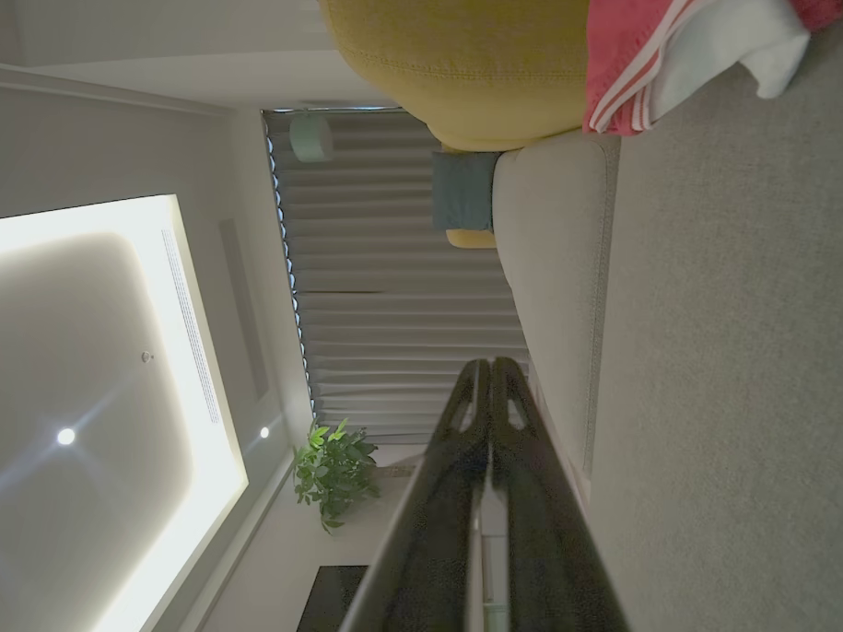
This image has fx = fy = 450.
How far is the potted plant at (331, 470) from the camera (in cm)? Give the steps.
Real size ≈ 73.9 cm
Edges: (297, 498), (367, 442)
Size in the image = √((367 − 297)² + (498 − 442)²) = 90 px
Depth = focal length × real size ÷ size in the image = 450 × 73.9 ÷ 90 = 369.5 cm
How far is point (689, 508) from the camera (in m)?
0.245
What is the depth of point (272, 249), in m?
3.822
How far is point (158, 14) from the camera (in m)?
1.570
